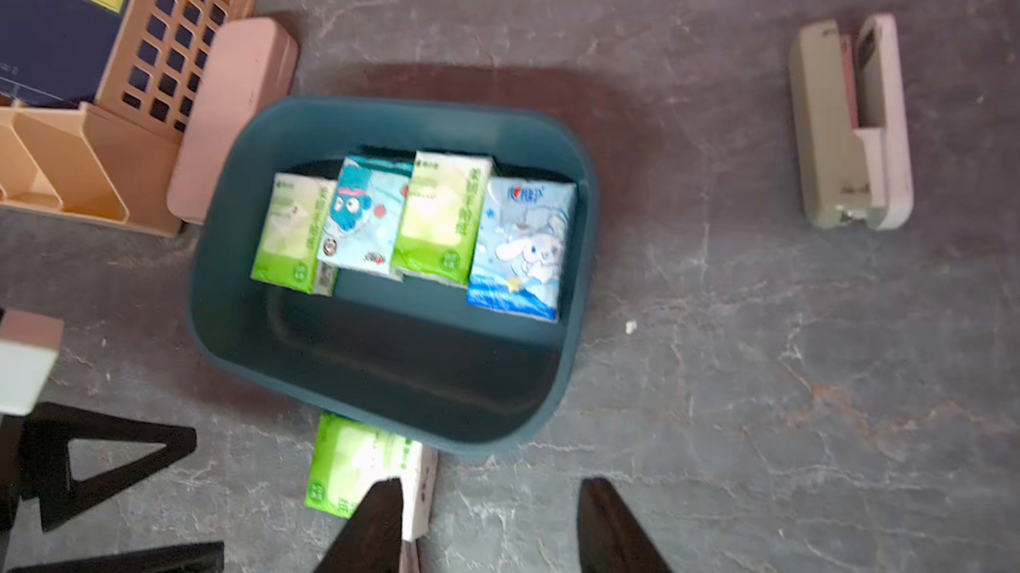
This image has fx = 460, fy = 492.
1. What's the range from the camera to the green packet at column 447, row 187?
It's 28.4 cm away.
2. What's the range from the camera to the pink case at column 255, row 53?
Its depth is about 37.1 cm.
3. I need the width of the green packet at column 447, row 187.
roughly 4.8 cm
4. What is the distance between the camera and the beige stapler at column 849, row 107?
I'd say 22.9 cm.
